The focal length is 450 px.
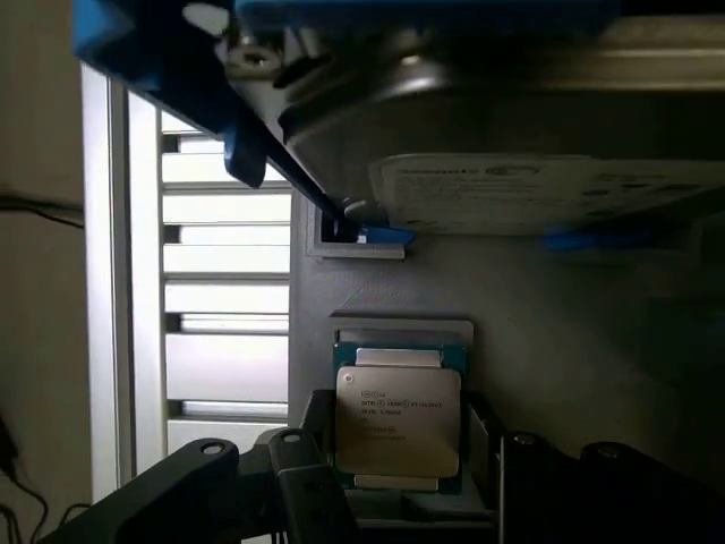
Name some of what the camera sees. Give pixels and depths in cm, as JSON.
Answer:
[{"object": "cpu", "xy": [397, 421], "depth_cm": 14.3}, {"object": "hard drive", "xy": [510, 149], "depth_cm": 5.8}]

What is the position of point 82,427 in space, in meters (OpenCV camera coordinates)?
(-0.708, 0.381, 1.116)

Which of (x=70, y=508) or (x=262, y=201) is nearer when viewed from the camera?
(x=262, y=201)

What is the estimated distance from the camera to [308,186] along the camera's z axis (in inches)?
3.78

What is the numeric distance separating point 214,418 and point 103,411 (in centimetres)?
5.1

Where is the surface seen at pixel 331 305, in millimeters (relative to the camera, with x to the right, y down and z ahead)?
(-13, 12, 186)

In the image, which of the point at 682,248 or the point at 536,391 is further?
the point at 536,391

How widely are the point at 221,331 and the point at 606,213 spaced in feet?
0.52

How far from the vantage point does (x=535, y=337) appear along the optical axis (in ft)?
0.59

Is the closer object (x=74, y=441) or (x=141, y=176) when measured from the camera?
(x=141, y=176)

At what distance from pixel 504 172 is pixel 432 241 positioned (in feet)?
0.36

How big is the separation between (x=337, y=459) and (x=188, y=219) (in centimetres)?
12.2

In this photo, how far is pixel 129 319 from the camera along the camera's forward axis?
0.21 meters

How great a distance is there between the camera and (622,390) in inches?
7.04

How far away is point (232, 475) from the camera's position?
3.81 inches

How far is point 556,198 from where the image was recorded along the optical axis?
94 mm

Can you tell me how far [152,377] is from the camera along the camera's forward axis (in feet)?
0.66

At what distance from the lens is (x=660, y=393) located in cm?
17.7
